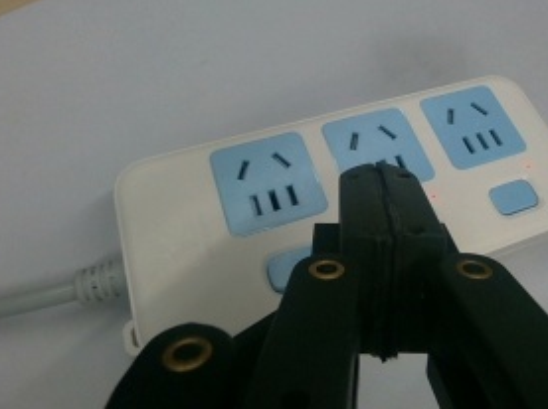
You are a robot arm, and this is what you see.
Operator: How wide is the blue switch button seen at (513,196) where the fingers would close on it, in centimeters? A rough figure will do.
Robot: 1
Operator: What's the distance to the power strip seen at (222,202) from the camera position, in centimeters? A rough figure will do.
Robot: 14
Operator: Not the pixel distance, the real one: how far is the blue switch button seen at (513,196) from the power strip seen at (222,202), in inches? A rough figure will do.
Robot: 4
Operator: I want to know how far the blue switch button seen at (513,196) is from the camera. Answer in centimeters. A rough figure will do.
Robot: 16
